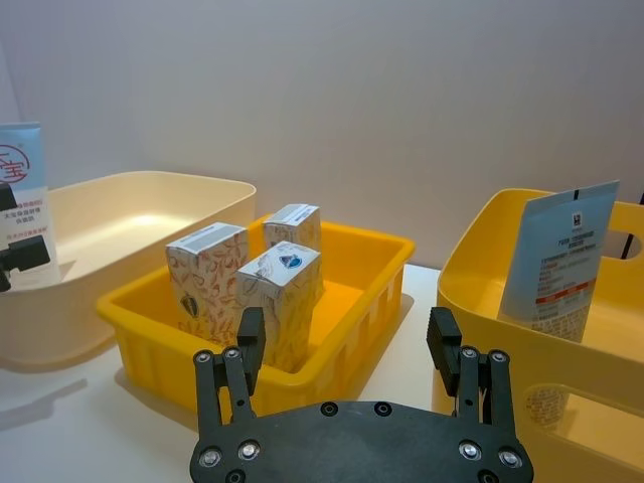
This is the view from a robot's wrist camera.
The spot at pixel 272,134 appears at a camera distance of 54.1 cm.
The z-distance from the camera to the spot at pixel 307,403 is 23.2 cm.
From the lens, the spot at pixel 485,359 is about 14.7 cm away.
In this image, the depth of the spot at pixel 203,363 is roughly 14.5 cm.
